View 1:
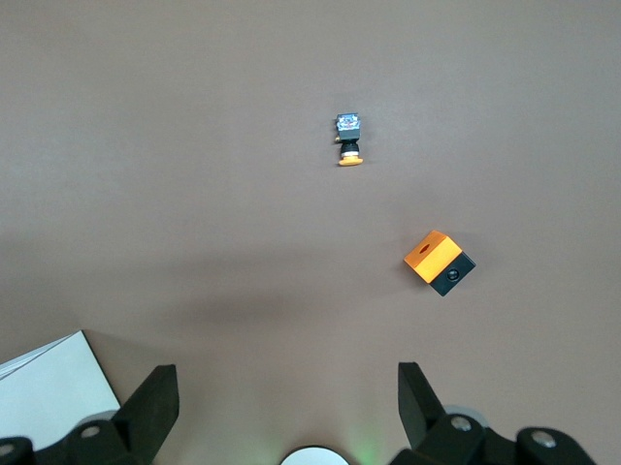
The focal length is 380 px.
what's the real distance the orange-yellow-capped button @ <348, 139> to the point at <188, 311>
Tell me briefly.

About 403 millimeters apart.

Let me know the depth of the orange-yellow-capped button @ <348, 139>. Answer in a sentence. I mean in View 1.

It's about 591 millimeters away.

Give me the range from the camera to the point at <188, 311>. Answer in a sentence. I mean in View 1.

Its depth is about 662 millimeters.

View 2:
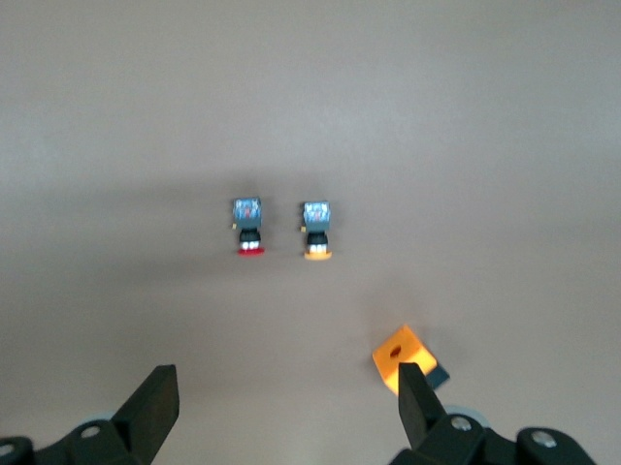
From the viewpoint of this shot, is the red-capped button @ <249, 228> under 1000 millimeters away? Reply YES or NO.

YES

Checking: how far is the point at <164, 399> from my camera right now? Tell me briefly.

137 millimeters, roughly.

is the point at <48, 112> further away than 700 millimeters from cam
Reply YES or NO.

NO

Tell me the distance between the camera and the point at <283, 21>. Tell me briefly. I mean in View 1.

About 587 millimeters.

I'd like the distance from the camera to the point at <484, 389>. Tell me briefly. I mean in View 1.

About 673 millimeters from the camera.

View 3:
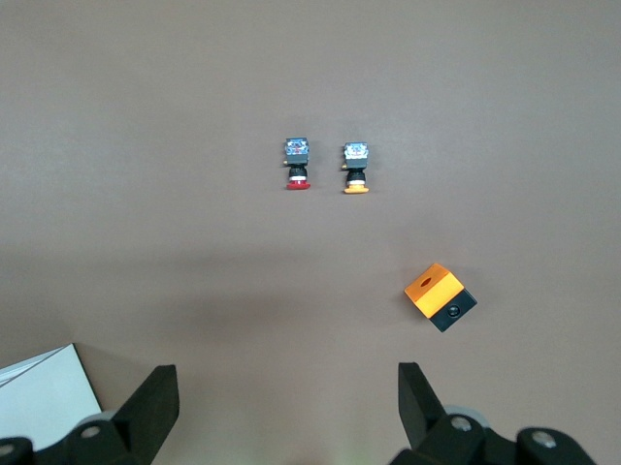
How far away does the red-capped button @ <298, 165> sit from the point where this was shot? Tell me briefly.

Looks like 592 millimeters.

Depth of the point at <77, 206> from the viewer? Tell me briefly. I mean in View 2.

Maybe 501 millimeters.

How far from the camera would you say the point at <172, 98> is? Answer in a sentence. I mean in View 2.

Its depth is about 483 millimeters.

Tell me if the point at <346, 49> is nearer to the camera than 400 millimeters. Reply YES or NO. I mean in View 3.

NO

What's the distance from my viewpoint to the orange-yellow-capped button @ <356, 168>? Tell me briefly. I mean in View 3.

Maybe 586 millimeters.

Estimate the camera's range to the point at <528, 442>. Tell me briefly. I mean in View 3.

95 millimeters from the camera.

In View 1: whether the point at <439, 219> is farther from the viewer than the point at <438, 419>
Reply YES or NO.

YES

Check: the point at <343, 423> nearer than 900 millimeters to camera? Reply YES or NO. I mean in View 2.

YES

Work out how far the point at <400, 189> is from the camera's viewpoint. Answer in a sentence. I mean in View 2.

It's roughly 531 millimeters from the lens.

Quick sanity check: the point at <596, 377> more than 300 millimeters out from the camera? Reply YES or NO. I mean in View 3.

YES

